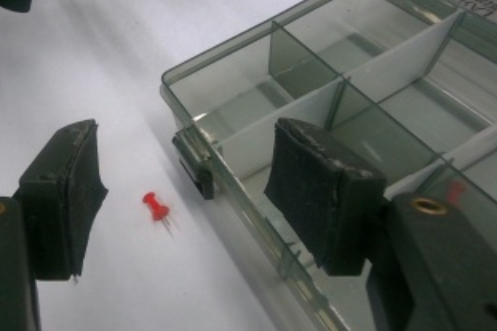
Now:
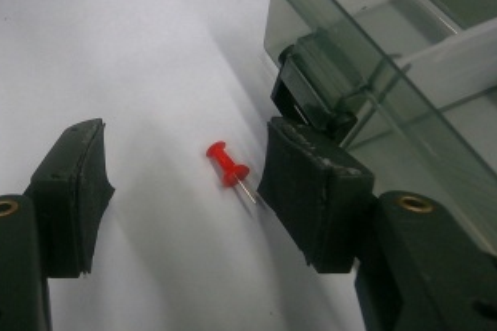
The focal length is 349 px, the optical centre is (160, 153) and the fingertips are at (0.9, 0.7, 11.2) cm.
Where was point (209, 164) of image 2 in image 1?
[145, 207]
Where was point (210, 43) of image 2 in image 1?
[145, 127]
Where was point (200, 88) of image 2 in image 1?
[139, 158]
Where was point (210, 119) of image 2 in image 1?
[145, 177]
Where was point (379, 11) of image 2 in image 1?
[251, 94]
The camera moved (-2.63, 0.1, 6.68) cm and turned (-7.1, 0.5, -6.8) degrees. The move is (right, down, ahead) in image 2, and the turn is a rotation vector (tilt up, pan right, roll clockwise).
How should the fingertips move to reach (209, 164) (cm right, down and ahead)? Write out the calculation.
In image 1: (145, 207)
Lens distortion: small
Corrected for the turn = (145, 207) rotated by (7.1, -0.5, 6.8) degrees = (138, 161)
Parallax in x = 138 - 209 = -71 px
Pixels from centre = 138 - 160 = -22 px
Depth = (focal length * move right - pixels from centre * move ahead) / parallax = (349 * (-2.63) - (-22) * 6.68) / (-71) = (-917.87 - (-146.96)) / (-71) = -770.91 / (-71) = 10.9 cm
Right of the camera = (x - centre x) * depth / focal length = (209 - 160) * 10.9 / 349 = 1.5 cm
Down from the camera = (y - centre y) * depth / focal length = (164 - 153) * 10.9 / 349 = 0.3 cm
From the fingertips = (right, down, depth) - fingertips = (1.5, 0.3, 10.9) - (0.9, 0.7, 11.2) = (0.6, -0.4, -0.3) cm
Between the fingers? yes
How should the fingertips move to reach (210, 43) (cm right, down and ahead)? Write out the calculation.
In image 1: (145, 127)
Lens distortion: small
Corrected for the turn = (145, 127) rotated by (7.1, -0.5, 6.8) degrees = (148, 81)
Parallax in x = 148 - 210 = -62 px
Pixels from centre = 148 - 160 = -12 px
Depth = (focal length * move right - pixels from centre * move ahead) / parallax = (349 * (-2.63) - (-12) * 6.68) / (-62) = (-917.87 - (-80.16)) / (-62) = -837.71 / (-62) = 13.5 cm
Right of the camera = (x - centre x) * depth / focal length = (210 - 160) * 13.5 / 349 = 1.9 cm
Down from the camera = (y - centre y) * depth / focal length = (43 - 153) * 13.5 / 349 = -4.3 cm
From the fingertips = (right, down, depth) - fingertips = (1.9, -4.3, 13.5) - (0.9, 0.7, 11.2) = (1.0, -5.0, 2.3) cm
Between the fingers? no
